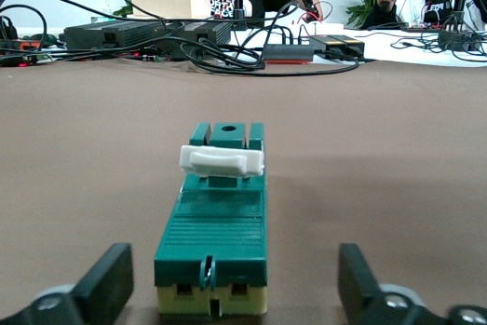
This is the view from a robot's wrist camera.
Question: what is distance of the switch located at (215, 219) to the camera
Reply in plain English.
Answer: Approximately 159 millimetres.

Question: Planning a pinch grasp on the switch located at (215, 219): how wide is it? Reply in plain English.
Answer: Best guess: 43 millimetres.

Question: The switch located at (215, 219): how long? Reply in plain English.
Answer: Around 96 millimetres, longest side.

